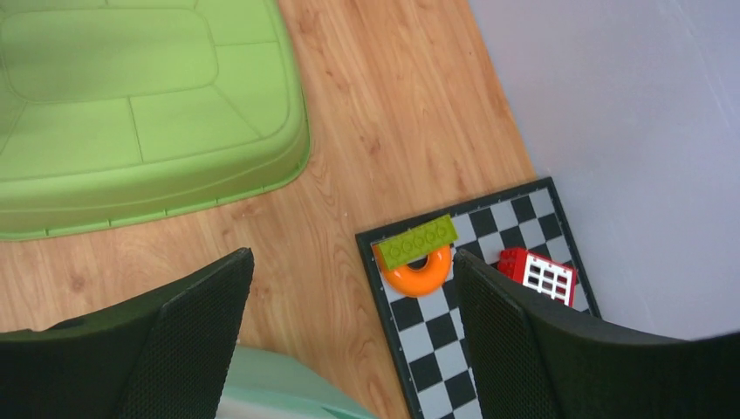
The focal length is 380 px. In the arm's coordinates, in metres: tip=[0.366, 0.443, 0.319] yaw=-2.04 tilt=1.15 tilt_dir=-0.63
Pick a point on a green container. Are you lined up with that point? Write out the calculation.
Green container: pixel (155, 121)
Where the gripper would land if lowered straight down: (273, 287)
Error right in the image ≈ -0.121 m
Error up in the image ≈ 0.142 m
Image right, in the arm's axes = (cos(yaw), sin(yaw)) = (cos(-2.04), sin(-2.04)) = (-0.452, -0.892)
Image up, in the arm's axes = (-sin(yaw), cos(yaw)) = (0.892, -0.452)
Move = error right * image right + error up * image up = -0.121 * (-0.452, -0.892) + 0.142 * (0.892, -0.452) = (0.181, 0.044) m
Goal = tip + move = (0.366, 0.443) + (0.181, 0.044) = (0.547, 0.487) m
Distance to move = sqrt(0.181^2 + 0.044^2) = 0.186 m
Lined up (within 0.02 m)? 0.186 >= 0.02, so no
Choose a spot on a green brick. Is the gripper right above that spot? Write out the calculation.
Green brick: pixel (414, 243)
Where the gripper would land if lowered straight down: (273, 287)
Error right in the image ≈ 0.149 m
Error up in the image ≈ 0.050 m
Image right, in the arm's axes = (cos(yaw), sin(yaw)) = (cos(-2.04), sin(-2.04)) = (-0.452, -0.892)
Image up, in the arm's axes = (-sin(yaw), cos(yaw)) = (0.892, -0.452)
Move = error right * image right + error up * image up = 0.149 * (-0.452, -0.892) + 0.050 * (0.892, -0.452) = (-0.023, -0.156) m
Goal = tip + move = (0.366, 0.443) + (-0.023, -0.156) = (0.343, 0.287) m
Distance to move = sqrt((-0.023)^2 + (-0.156)^2) = 0.158 m
Lined up (within 0.02 m)? 0.158 >= 0.02, so no
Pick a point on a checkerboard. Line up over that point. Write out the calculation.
Checkerboard: pixel (512, 218)
Where the gripper would land if lowered straight down: (273, 287)
Error right in the image ≈ 0.311 m
Error up in the image ≈ 0.096 m
Image right, in the arm's axes = (cos(yaw), sin(yaw)) = (cos(-2.04), sin(-2.04)) = (-0.452, -0.892)
Image up, in the arm's axes = (-sin(yaw), cos(yaw)) = (0.892, -0.452)
Move = error right * image right + error up * image up = 0.311 * (-0.452, -0.892) + 0.096 * (0.892, -0.452) = (-0.055, -0.321) m
Goal = tip + move = (0.366, 0.443) + (-0.055, -0.321) = (0.311, 0.122) m
Distance to move = sqrt((-0.055)^2 + (-0.321)^2) = 0.326 m
Lined up to begin with (within 0.02 m)? 0.326 >= 0.02, so no
